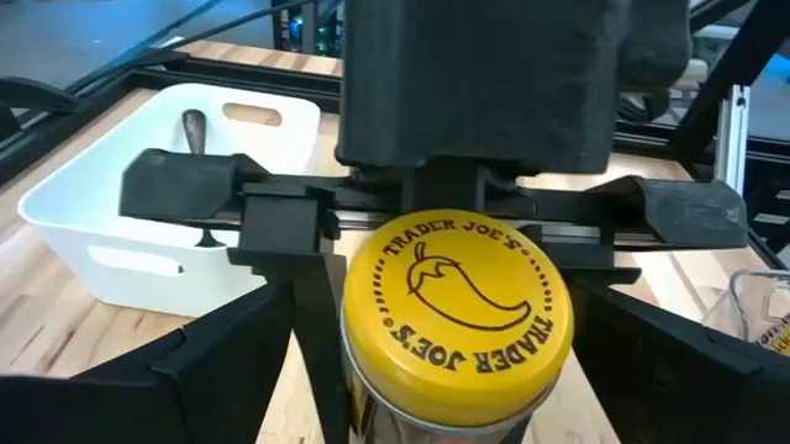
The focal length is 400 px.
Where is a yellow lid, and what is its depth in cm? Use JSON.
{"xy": [459, 313], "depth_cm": 7.8}
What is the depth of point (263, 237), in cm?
11.3
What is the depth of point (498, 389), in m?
0.070
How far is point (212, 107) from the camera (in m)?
0.371
